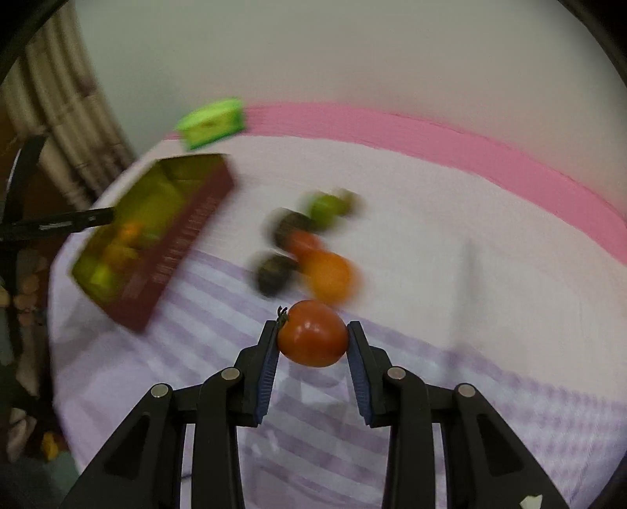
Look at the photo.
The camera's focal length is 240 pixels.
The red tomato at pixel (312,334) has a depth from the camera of 9.9cm.
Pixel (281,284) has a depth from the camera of 19.8cm.
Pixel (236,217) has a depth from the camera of 26.8cm.
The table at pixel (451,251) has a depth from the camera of 20.4cm.
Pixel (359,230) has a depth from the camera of 23.3cm.
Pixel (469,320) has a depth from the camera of 16.5cm.
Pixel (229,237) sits 25.1cm from the camera.
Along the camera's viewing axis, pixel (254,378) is 7.4cm out.
